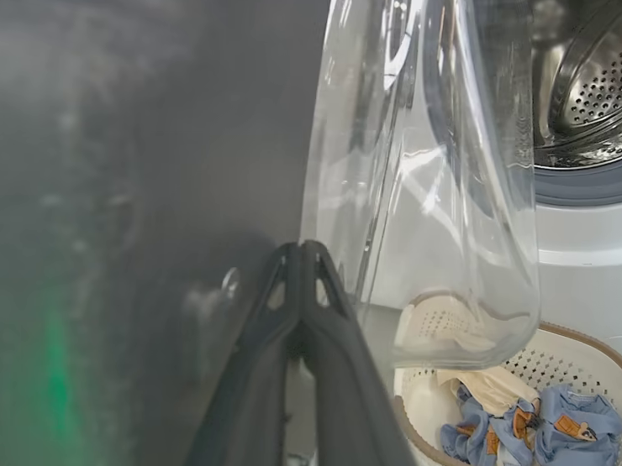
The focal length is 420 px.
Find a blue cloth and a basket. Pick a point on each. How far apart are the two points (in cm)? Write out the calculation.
Blue cloth: at (577, 447), depth: about 41.8 cm
Basket: at (566, 357), depth: about 50.2 cm
Offset across the image: about 7.1 cm
Depth offset = 50.2 - 41.8 = 8.4 cm
Distance = sqrt(offset across the image^2 + depth offset^2) = sqrt(7.1^2 + 8.4^2) = 11.0 cm
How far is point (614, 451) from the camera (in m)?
0.41
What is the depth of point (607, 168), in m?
0.44
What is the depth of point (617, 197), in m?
0.44
